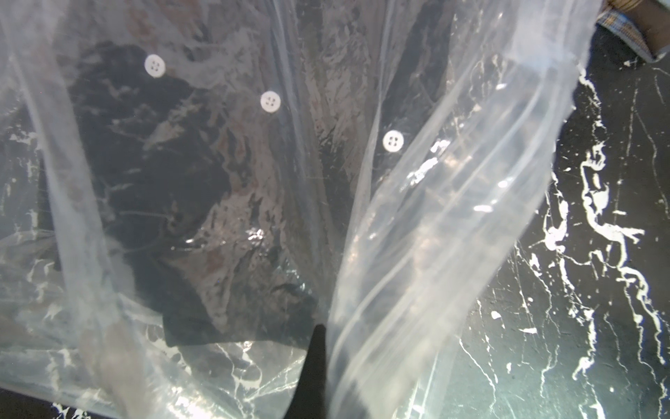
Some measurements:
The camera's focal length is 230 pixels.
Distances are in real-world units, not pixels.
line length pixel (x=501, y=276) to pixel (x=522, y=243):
3.2 centimeters
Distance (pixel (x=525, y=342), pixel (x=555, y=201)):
11.6 centimeters
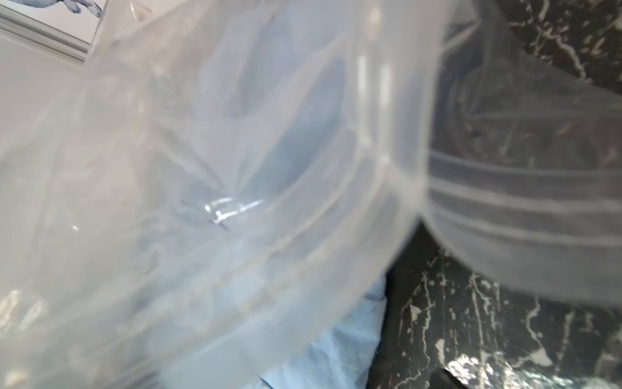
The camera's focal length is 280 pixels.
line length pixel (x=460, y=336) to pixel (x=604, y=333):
4.9 centimeters
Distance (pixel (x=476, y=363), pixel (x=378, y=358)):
5.2 centimeters
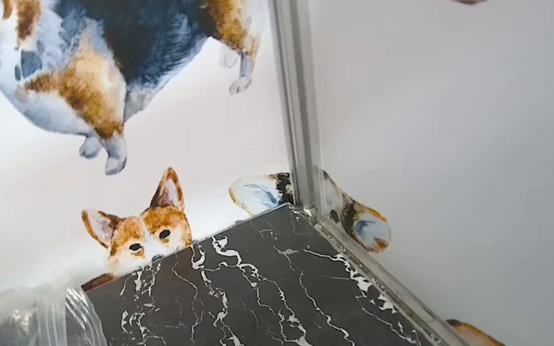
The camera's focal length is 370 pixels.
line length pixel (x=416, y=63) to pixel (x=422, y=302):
23.3 centimeters
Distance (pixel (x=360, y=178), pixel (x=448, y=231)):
12.6 centimeters
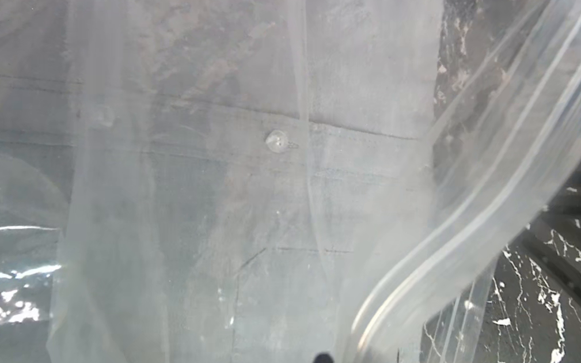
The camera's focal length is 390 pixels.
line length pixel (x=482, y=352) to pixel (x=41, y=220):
27.9 centimeters
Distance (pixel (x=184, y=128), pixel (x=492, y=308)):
23.8 centimeters
